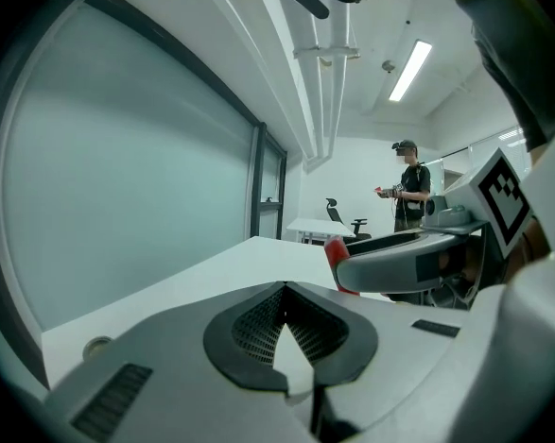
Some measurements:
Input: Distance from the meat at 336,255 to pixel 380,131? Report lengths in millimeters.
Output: approx 3832 mm
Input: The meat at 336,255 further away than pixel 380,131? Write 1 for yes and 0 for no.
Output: 0
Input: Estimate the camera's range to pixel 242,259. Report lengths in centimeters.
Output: Close to 54.9 cm.
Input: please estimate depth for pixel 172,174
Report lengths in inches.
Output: It's roughly 25.3 in from the lens.
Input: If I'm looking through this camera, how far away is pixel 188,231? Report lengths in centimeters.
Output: Roughly 80.5 cm from the viewpoint.
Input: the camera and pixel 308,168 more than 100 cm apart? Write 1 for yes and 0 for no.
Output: 1
